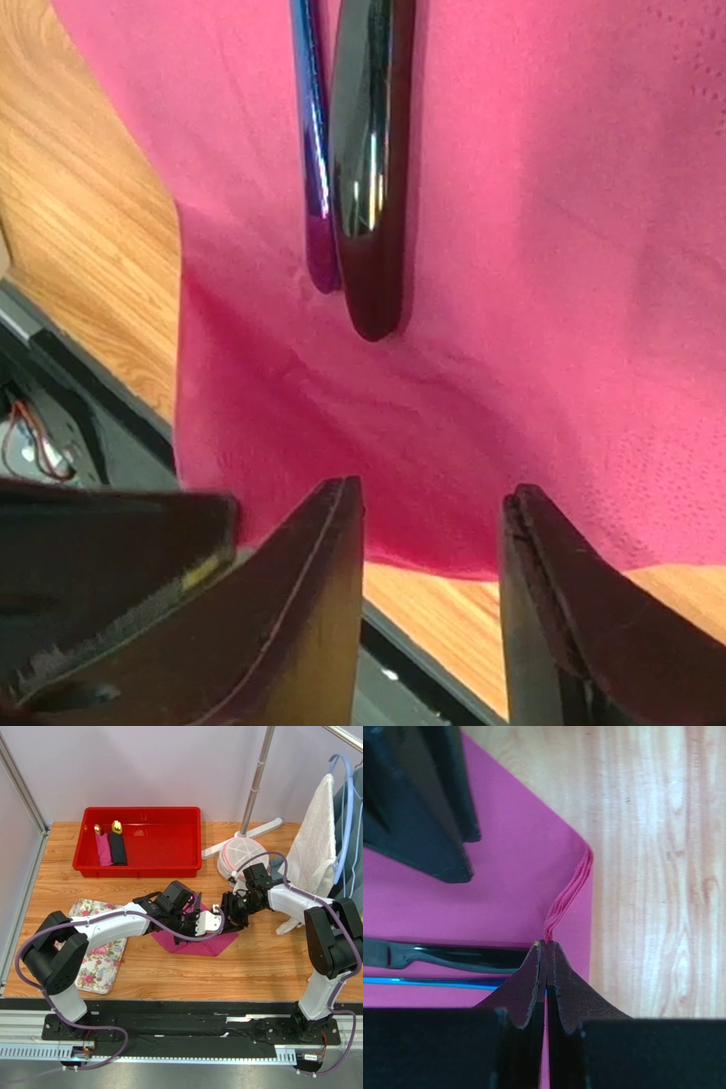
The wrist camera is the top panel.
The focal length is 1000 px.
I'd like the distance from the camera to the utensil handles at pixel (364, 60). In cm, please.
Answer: 17.6 centimeters.
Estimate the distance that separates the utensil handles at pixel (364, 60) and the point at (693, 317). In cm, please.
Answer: 7.2 centimeters.
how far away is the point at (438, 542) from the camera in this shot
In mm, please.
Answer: 250 millimeters.
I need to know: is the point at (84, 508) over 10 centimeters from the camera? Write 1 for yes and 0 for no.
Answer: 1
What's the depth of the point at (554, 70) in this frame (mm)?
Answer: 150 millimeters.
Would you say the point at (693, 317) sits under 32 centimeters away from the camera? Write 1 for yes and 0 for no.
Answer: 1
